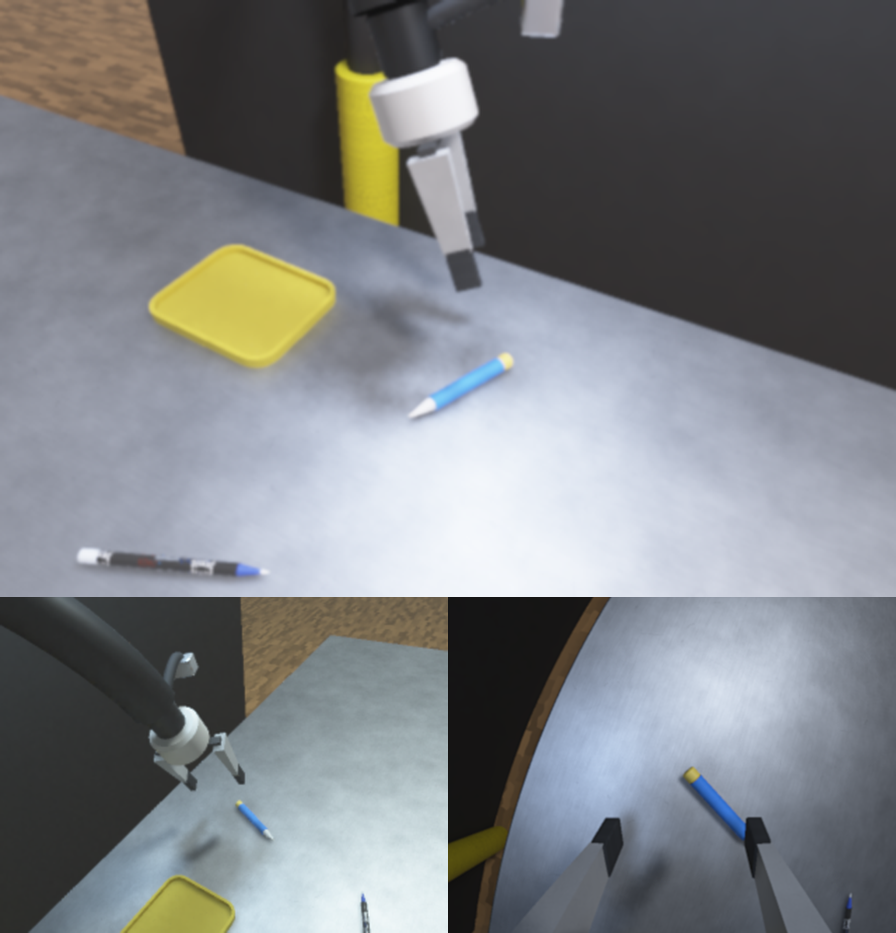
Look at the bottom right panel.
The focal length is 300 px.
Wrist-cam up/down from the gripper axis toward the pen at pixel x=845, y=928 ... Down.
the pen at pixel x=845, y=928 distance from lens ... 292 millimetres.
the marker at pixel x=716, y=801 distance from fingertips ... 87 millimetres.
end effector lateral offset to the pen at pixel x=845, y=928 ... Right by 191 millimetres.
